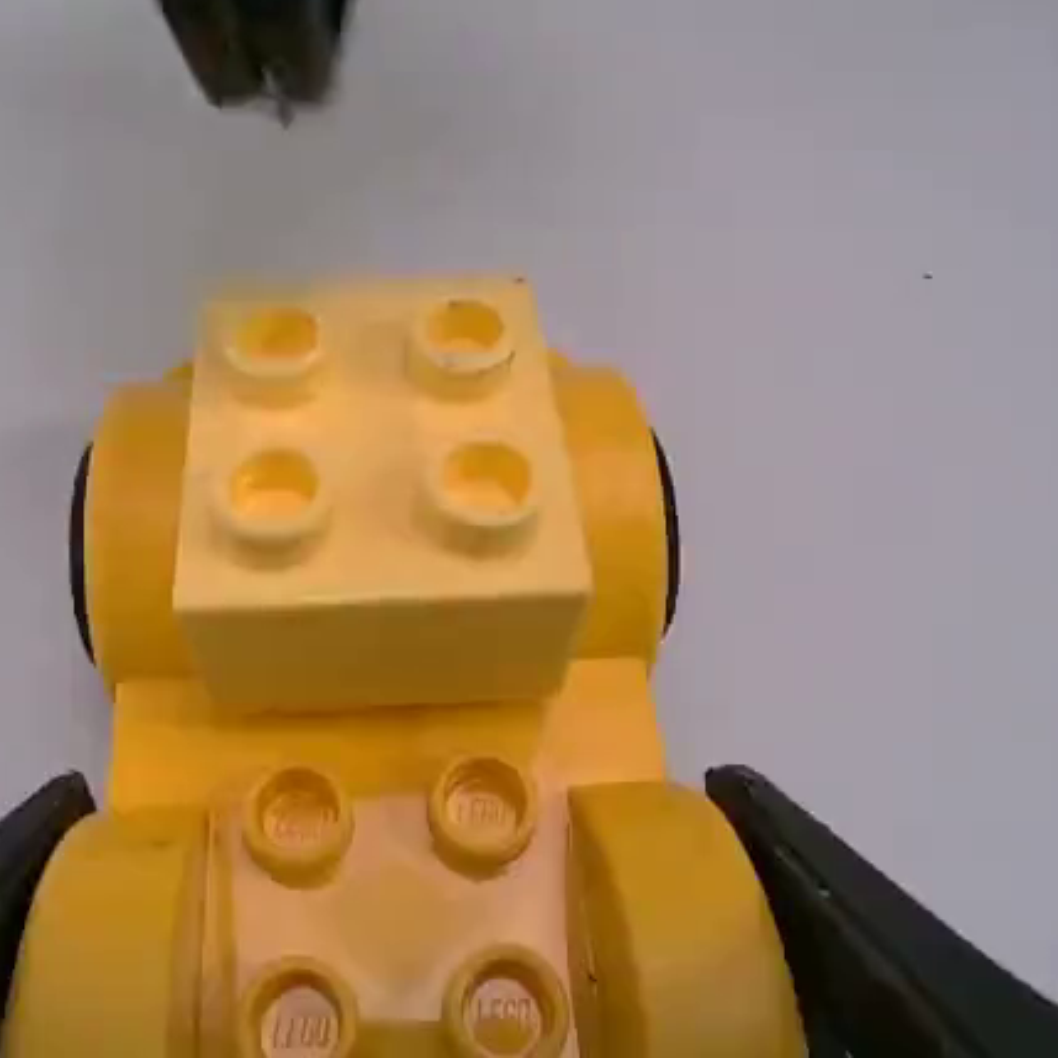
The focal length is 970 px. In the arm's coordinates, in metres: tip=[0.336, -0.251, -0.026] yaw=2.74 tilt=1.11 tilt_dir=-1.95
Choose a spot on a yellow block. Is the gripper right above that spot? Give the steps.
Yellow block: at (383, 551)
Spot straight below the gripper: (405, 825)
Offset right in the picture ≈ 0.000 m
Offset up in the picture ≈ 0.011 m
Picture right, in the arm's axes = (cos(yaw), sin(yaw)) = (cos(2.74), sin(2.74)) = (-0.920, 0.391)
Picture up, in the arm's axes = (-sin(yaw), cos(yaw)) = (-0.391, -0.920)
Move = offset right * picture right + offset up * picture up = 0.000 * (-0.920, 0.391) + 0.011 * (-0.391, -0.920) = (-0.004, -0.010) m
New position = tip + move = (0.336, -0.251) + (-0.004, -0.010) = (0.332, -0.261) m
Length of the move = sqrt((-0.004)^2 + (-0.010)^2) = 0.011 m
Lined up (within 0.02 m)? 0.011 < 0.02, so yes
